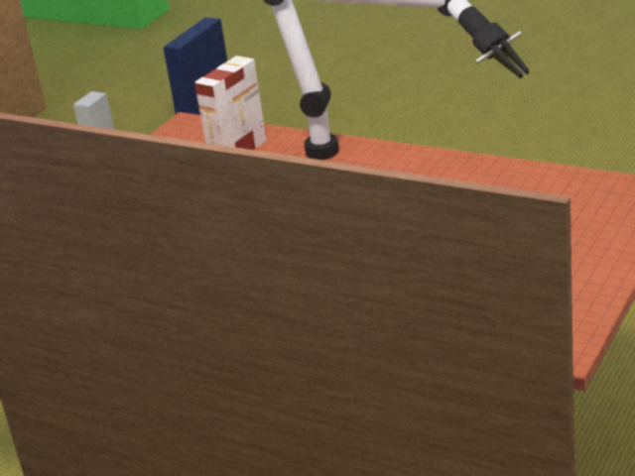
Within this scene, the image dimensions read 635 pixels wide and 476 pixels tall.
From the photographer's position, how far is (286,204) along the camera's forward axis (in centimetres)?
225.2

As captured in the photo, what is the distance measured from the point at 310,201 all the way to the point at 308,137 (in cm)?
91.4

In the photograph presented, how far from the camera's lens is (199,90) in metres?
3.020

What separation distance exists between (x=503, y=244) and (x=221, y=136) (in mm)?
1137

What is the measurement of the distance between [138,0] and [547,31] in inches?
69.51

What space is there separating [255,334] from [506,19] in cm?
320.0

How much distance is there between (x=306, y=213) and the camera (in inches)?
88.22

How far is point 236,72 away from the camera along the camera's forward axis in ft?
10.004

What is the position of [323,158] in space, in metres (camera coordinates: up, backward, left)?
(0.189, -3.080, -0.015)

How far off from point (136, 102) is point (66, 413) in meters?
2.359

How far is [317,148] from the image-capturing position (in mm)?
3069

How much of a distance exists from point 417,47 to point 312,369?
9.746ft

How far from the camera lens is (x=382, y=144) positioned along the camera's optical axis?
3120mm

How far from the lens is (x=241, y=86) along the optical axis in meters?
3.076

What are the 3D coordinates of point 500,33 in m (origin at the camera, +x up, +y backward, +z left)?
(0.465, -2.958, -0.415)

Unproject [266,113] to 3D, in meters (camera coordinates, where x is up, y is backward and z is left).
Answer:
(0.462, -4.832, 0.189)

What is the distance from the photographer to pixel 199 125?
3325 mm

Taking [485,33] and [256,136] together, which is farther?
[256,136]

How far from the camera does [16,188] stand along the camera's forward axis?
8.436 ft
